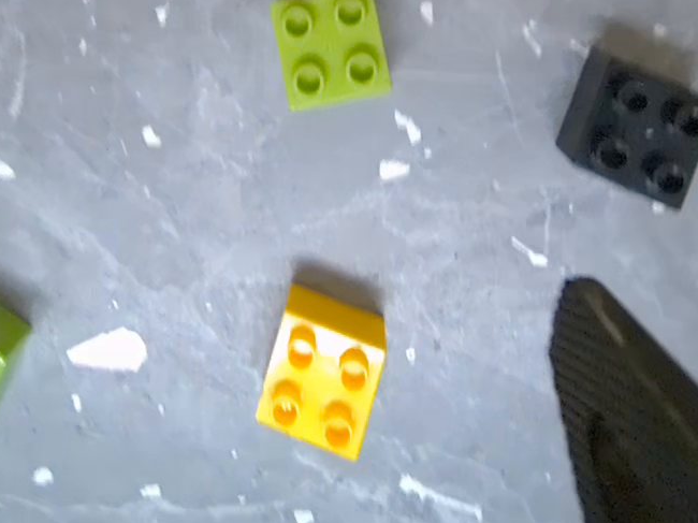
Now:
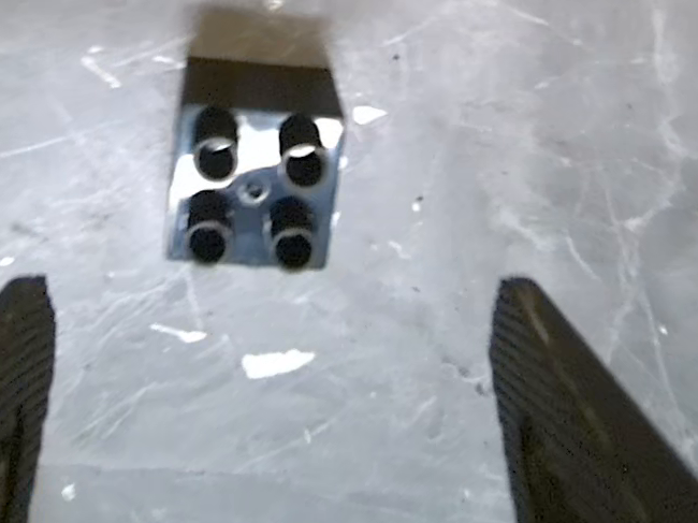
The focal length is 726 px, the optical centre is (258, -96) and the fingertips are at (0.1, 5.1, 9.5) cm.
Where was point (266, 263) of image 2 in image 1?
[647, 194]
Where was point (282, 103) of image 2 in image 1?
[668, 87]
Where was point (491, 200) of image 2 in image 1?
out of view
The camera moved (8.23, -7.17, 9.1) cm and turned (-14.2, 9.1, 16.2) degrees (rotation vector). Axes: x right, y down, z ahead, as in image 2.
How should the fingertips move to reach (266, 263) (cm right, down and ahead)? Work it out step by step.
In image 1: (647, 194)
Lens distortion: small
Corrected for the turn = (647, 194) rotated by (14.2, -9.1, -16.2) degrees = (529, -99)
Parallax in y = -99 - 263 = -362 px
Pixels from centre = -99 - (-96) = -3 px
Depth = (focal length × move down - pixels from centre × move ahead) / parallax = (726 × (-7.17) - (-3) × 9.1) / (-362) = (-5205.42 - (-27.3)) / (-362) = -5178.12 / (-362) = 14.3 cm
Right of the camera ≈ 0.2 cm
Down from the camera ≈ 6.6 cm
From the fingertips = (right, down, depth) - fingertips = (0.2, 6.6, 14.3) - (0.1, 5.1, 9.5) = (0.1, 1.5, 4.8) cm
Between the fingers? no
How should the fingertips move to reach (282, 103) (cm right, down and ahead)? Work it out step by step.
In image 1: (668, 87)
Lens distortion: small
Corrected for the turn = (668, 87) rotated by (14.2, -9.1, -16.2) degrees = (531, -196)
Parallax in y = -196 - 103 = -299 px
Pixels from centre = -196 - (-96) = -100 px
Depth = (focal length × move down - pixels from centre × move ahead) / parallax = (726 × (-7.17) - (-100) × 9.1) / (-299) = (-5205.42 - (-910)) / (-299) = -4295.42 / (-299) = 14.4 cm
Right of the camera ≈ 0.5 cm
Down from the camera ≈ 3.7 cm
From the fingertips = (right, down, depth) - fingertips = (0.5, 3.7, 14.4) - (0.1, 5.1, 9.5) = (0.4, -1.4, 4.9) cm
Between the fingers? no
